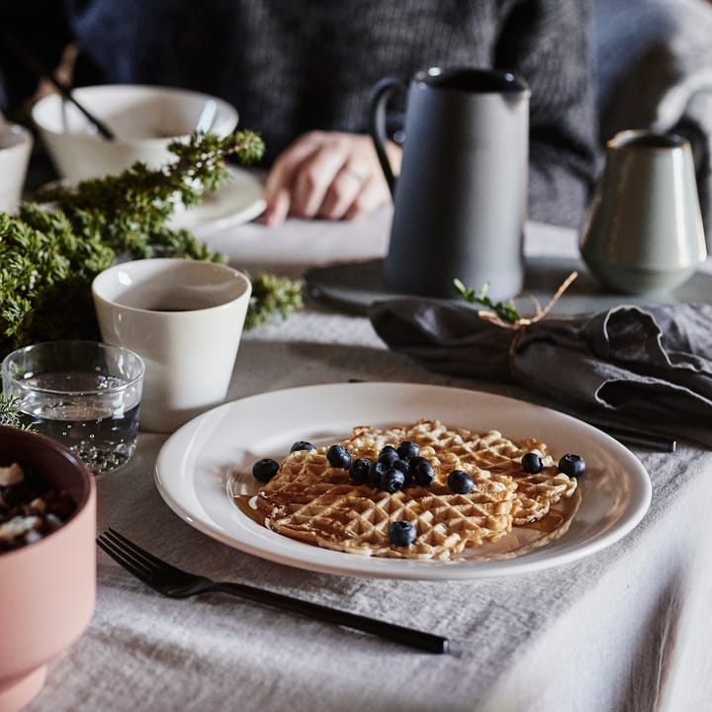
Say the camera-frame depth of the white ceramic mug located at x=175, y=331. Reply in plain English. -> The depth of the white ceramic mug located at x=175, y=331 is 99.3 centimeters.
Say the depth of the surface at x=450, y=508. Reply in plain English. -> The depth of the surface at x=450, y=508 is 89.7 centimeters.
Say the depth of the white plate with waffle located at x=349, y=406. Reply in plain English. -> The depth of the white plate with waffle located at x=349, y=406 is 103.3 centimeters.
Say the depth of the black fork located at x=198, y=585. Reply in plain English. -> The depth of the black fork located at x=198, y=585 is 84.4 centimeters.
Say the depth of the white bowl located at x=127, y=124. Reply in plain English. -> The depth of the white bowl located at x=127, y=124 is 149.5 centimeters.
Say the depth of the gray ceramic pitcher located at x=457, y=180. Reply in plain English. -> The depth of the gray ceramic pitcher located at x=457, y=180 is 119.1 centimeters.
